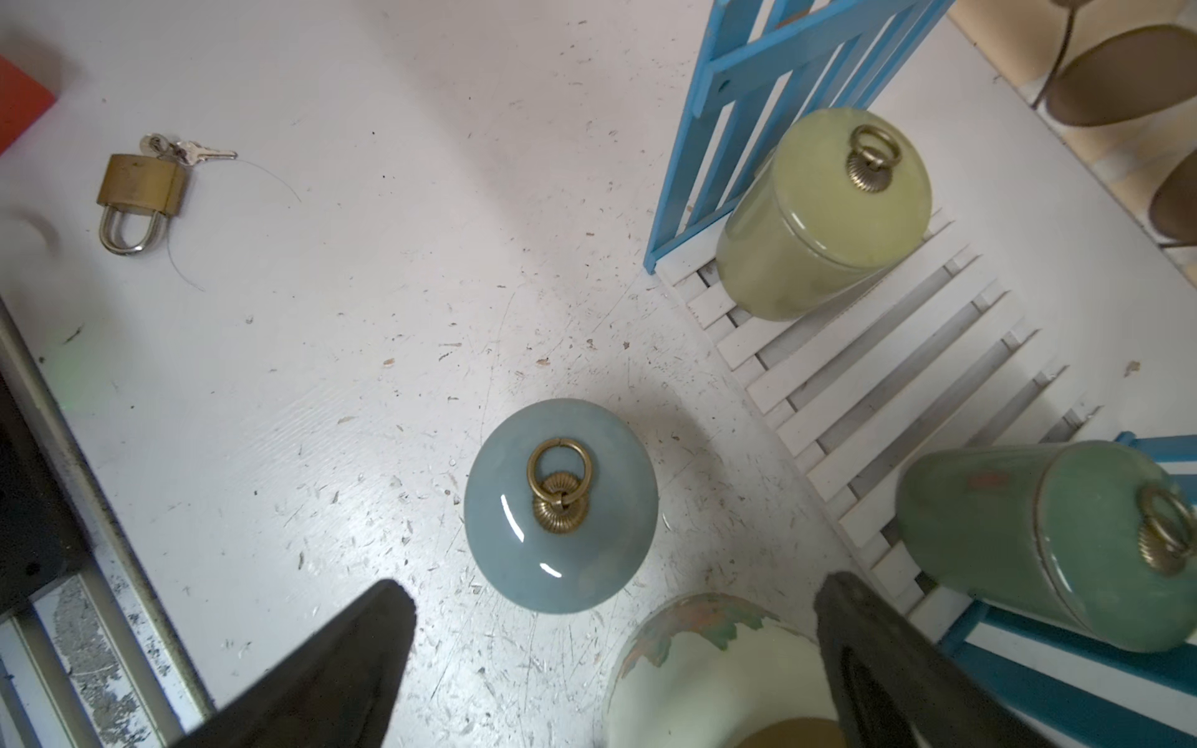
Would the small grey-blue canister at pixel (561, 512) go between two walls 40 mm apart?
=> No.
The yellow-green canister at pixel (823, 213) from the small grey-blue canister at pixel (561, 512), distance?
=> Roughly 166 mm.
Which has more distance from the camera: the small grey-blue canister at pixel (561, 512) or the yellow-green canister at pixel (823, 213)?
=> The yellow-green canister.
